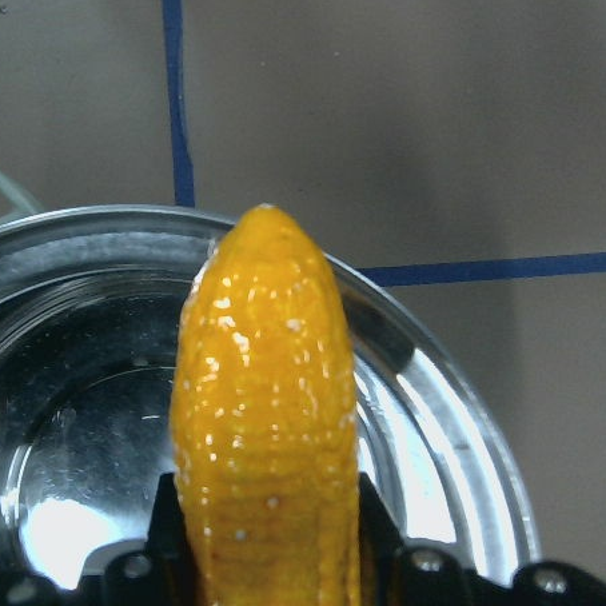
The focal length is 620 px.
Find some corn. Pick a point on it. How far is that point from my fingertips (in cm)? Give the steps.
Where the fingertips would meet: pixel (264, 513), depth ≈ 16.0 cm
Corn: pixel (263, 431), depth ≈ 11.8 cm
Ahead = object depth − fingertip depth = 11.8 − 16.0 = -4.2 cm
Right of the fingertips ≈ -0.3 cm
Down from the fingertips ≈ -3.1 cm
Total distance = √(ahead² + right² + down²) = √((-4.2)² + (-0.3)² + (-3.1)²) = 5.2 cm
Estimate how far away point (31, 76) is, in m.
0.31
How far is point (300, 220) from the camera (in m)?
0.31
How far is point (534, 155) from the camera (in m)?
0.31
